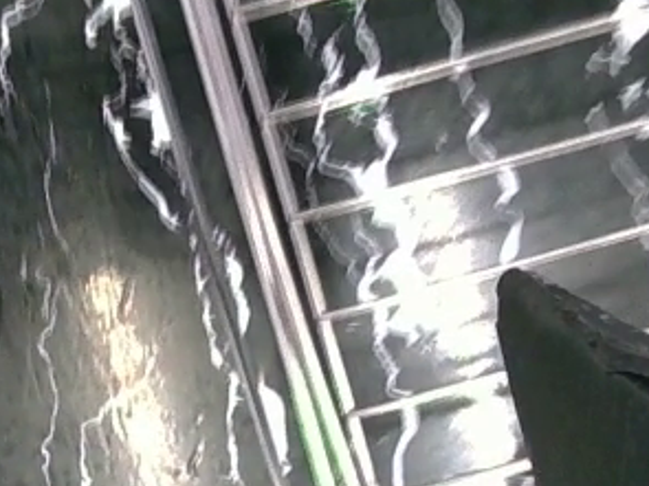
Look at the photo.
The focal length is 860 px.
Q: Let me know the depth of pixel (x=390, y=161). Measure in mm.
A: 269
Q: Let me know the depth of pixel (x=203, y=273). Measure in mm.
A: 270
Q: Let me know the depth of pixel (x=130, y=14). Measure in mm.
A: 255
